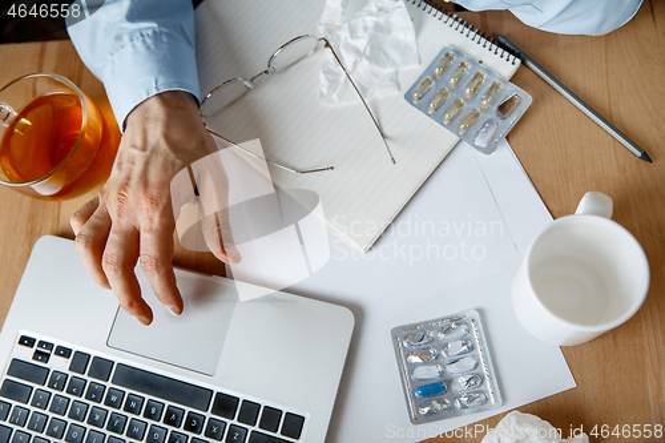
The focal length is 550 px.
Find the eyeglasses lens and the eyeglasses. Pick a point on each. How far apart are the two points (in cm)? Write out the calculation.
Eyeglasses lens: at (291, 53), depth ≈ 49.2 cm
Eyeglasses: at (275, 67), depth ≈ 49.0 cm
Gap in the image plane ≈ 1.9 cm
Depth gap = 49.2 − 49.0 = 0.2 cm
Total distance = √(gap in the image plane² + depth gap²) = √(1.9² + 0.2²) = 1.9 cm
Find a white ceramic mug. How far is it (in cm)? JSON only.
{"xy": [580, 276], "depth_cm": 39.7}
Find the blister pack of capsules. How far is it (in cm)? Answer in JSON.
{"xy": [468, 99], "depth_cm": 46.0}
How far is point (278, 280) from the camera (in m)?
0.448
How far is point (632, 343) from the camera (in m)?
0.411
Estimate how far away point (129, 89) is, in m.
0.474
